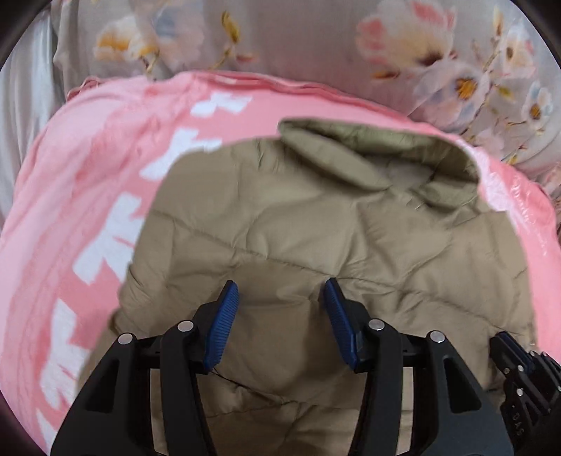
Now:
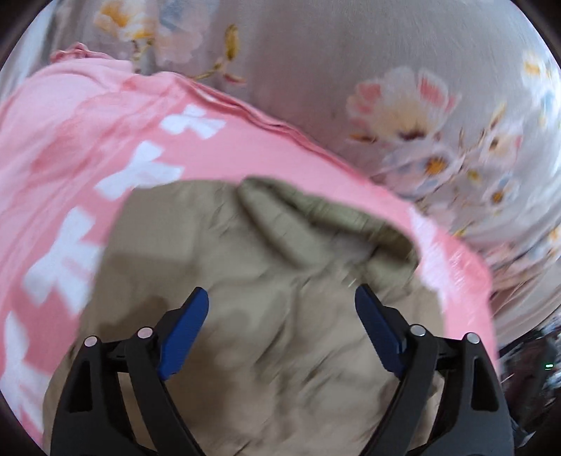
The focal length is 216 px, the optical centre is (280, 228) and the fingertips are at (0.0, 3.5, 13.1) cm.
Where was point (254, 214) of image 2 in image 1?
[298, 152]
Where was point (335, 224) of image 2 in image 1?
[383, 147]
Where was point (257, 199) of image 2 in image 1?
[296, 138]
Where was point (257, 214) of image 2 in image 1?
[300, 151]
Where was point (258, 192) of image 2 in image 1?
[296, 132]
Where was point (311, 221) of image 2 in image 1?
[359, 152]
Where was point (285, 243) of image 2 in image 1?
[335, 168]
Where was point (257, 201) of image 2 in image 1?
[297, 140]
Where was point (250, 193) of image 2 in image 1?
[289, 134]
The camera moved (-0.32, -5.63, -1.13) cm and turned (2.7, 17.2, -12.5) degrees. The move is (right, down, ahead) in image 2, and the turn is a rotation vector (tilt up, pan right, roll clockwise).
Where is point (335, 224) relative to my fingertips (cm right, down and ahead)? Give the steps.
Match in image 1: (383, 147)
Lens distortion: too large to triangulate
Depth ≈ 26.4 cm
Right of the camera ≈ 7.0 cm
Down from the camera ≈ -0.5 cm
From the fingertips = (right, down, depth) - fingertips = (7.0, -0.5, 26.4) - (0.0, 3.5, 13.1) = (7.0, -4.0, 13.3) cm
Between the fingers? no
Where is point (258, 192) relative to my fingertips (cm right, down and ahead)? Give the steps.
Match in image 1: (296, 132)
Lens distortion: too large to triangulate
Depth ≈ 23.0 cm
Right of the camera = (x - centre x) · depth / focal length = (258 - 280) · 23.0 / 216 = -2.3 cm
Down from the camera = (y - centre y) · depth / focal length = (192 - 228) · 23.0 / 216 = -3.8 cm
From the fingertips = (right, down, depth) - fingertips = (-2.3, -3.8, 23.0) - (0.0, 3.5, 13.1) = (-2.3, -7.3, 9.9) cm
Between the fingers? no
